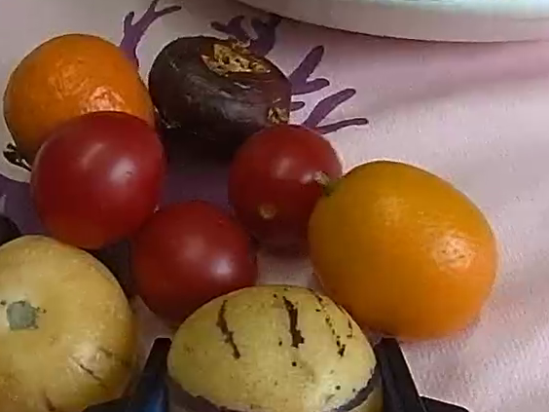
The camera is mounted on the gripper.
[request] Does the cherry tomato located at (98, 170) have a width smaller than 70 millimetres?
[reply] yes
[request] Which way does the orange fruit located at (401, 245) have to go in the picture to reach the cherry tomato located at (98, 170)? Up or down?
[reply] up
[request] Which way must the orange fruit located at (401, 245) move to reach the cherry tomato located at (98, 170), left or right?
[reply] left
